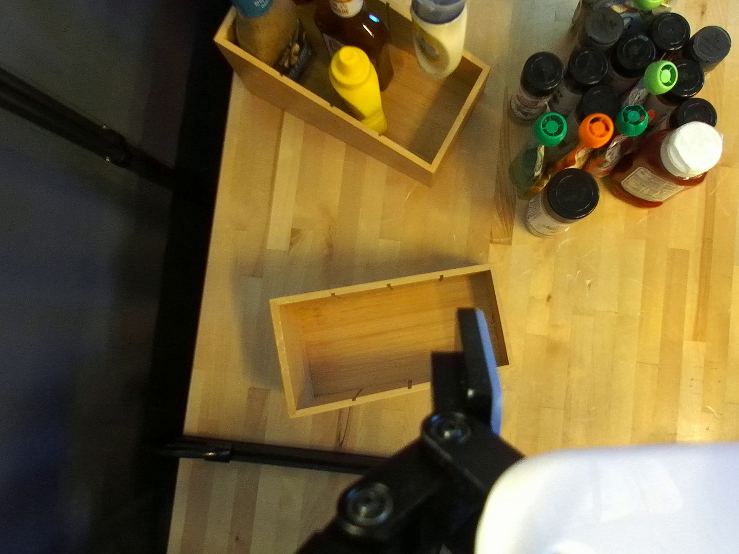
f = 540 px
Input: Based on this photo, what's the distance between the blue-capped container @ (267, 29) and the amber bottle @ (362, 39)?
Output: approximately 9.9 cm
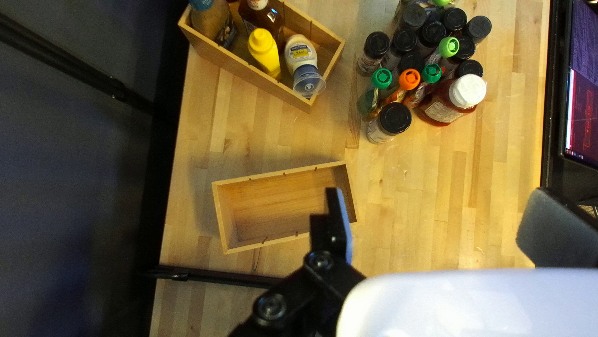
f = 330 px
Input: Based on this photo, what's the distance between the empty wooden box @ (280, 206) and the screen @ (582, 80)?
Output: approximately 70.5 cm
